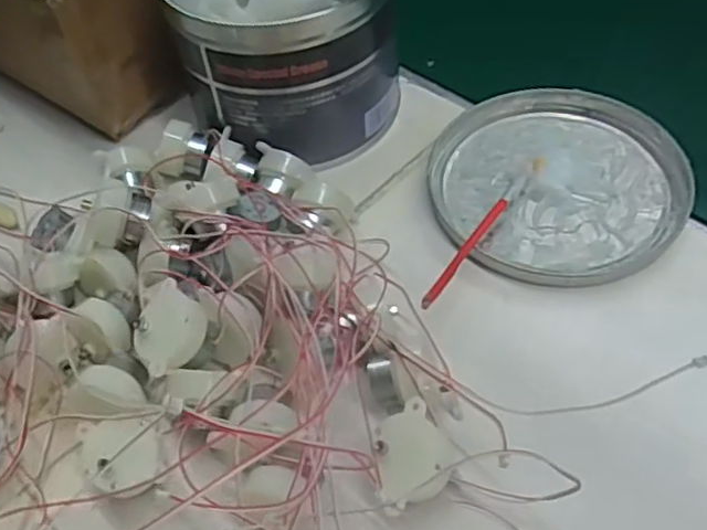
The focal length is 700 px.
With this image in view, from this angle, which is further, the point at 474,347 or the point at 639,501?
the point at 474,347

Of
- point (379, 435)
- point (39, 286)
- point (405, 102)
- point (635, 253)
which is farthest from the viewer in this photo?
point (405, 102)

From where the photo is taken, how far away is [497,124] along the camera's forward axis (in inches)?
16.72

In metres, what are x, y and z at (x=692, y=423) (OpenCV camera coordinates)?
(0.140, 0.066, 0.306)

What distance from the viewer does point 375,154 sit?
1.355ft

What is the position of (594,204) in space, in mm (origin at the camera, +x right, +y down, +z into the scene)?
(126, -32, 379)

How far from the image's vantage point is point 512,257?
0.36 m

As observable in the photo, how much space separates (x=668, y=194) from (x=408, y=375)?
18.3cm

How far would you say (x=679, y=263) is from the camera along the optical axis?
0.36 metres

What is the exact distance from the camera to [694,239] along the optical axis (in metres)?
0.36

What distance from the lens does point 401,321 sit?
0.34 meters

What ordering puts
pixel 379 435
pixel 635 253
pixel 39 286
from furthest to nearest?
pixel 635 253
pixel 39 286
pixel 379 435

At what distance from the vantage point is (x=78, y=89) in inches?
16.13

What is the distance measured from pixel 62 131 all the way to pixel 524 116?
29.6 centimetres

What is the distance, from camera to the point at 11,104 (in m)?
0.47

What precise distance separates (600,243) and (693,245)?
43mm

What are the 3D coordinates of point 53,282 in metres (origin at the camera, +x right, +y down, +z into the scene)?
(-0.146, 0.008, 0.332)

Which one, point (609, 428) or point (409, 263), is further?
point (409, 263)

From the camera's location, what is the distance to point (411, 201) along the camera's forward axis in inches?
15.50

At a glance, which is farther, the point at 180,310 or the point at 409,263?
the point at 409,263

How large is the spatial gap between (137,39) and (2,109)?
132mm

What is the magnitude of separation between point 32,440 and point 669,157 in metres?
0.35

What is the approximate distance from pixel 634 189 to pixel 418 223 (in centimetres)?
11.5
